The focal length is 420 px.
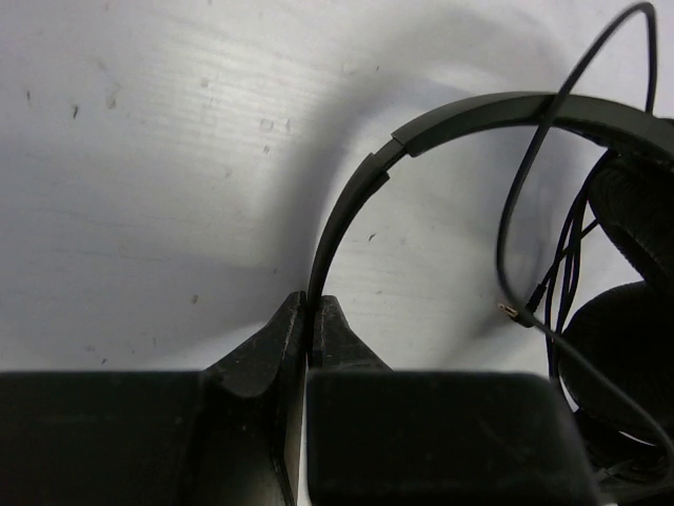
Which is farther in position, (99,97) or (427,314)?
(427,314)

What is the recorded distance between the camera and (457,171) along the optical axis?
16.5 centimetres

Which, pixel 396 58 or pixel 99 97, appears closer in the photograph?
pixel 99 97

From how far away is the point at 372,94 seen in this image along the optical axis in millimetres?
138

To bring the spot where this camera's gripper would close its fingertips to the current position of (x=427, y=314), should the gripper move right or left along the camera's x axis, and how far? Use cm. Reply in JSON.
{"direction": "right", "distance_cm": 5.0}

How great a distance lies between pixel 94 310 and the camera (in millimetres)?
124

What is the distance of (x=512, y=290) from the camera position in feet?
0.669

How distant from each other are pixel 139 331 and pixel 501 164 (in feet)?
0.506

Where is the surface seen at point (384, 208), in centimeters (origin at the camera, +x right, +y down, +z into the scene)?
(2.1, -1.8, 15.6)

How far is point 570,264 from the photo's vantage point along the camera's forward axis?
0.686ft

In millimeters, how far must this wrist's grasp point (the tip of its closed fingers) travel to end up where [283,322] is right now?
38

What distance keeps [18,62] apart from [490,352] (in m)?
0.224

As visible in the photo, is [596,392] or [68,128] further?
[596,392]

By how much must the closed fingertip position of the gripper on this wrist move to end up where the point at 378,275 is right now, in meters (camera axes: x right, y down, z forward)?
(0.025, -0.009, 0.018)

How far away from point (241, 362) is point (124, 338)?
0.066 m

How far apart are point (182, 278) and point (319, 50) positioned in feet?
0.272

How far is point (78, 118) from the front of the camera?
0.345ft

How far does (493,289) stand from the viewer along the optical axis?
20.2 centimetres

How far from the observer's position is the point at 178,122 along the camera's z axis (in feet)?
0.379

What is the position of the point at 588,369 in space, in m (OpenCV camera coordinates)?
(0.102, 0.044, 0.162)

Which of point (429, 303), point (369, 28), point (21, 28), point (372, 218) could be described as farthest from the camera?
point (429, 303)

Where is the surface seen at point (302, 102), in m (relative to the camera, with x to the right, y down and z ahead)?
(-0.008, -0.048, 0.129)

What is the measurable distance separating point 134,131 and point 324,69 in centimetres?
5.9

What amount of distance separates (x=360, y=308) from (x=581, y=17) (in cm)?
14.7

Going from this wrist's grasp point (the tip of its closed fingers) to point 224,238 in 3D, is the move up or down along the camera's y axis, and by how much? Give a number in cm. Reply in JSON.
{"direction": "up", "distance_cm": 2.3}

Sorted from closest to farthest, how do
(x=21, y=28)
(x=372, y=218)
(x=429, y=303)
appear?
(x=21, y=28) → (x=372, y=218) → (x=429, y=303)

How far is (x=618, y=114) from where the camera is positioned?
0.340 ft
